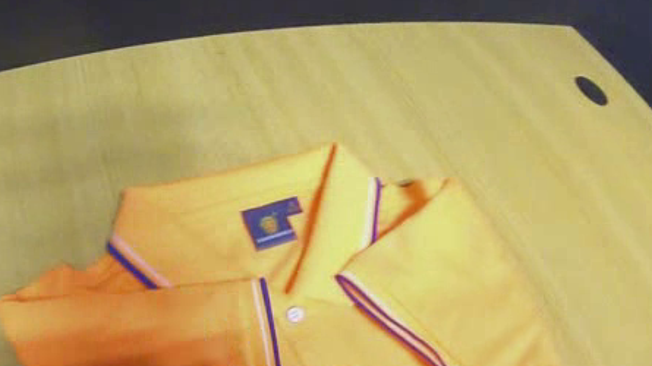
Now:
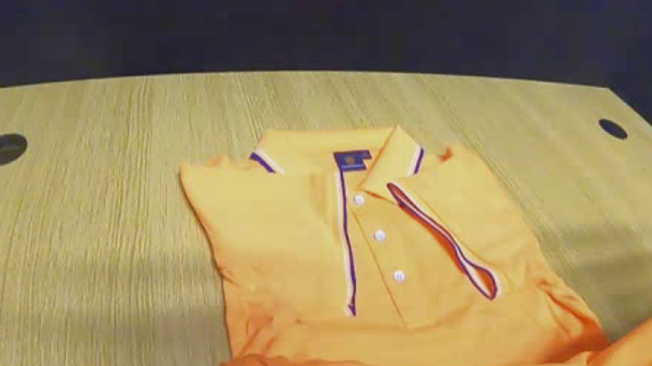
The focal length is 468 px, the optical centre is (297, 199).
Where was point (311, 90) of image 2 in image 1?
[185, 73]
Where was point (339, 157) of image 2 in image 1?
[251, 221]
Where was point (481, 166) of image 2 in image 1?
[466, 204]
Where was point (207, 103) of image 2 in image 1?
[21, 128]
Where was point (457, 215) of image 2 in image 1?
[442, 310]
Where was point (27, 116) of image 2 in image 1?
out of view
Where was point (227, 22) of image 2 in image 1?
out of view
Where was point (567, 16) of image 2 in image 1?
out of view
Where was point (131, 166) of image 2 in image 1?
out of view
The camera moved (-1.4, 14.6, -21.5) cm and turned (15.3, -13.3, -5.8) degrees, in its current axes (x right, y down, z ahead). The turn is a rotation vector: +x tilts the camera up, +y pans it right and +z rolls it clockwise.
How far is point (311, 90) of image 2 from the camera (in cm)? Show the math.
Match in image 1: (185, 73)
Lens distortion: too large to triangulate
Depth by eye ≈ 60.8 cm
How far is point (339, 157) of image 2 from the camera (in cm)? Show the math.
Match in image 1: (251, 221)
Lens distortion: too large to triangulate
Depth by eye ≈ 50.0 cm
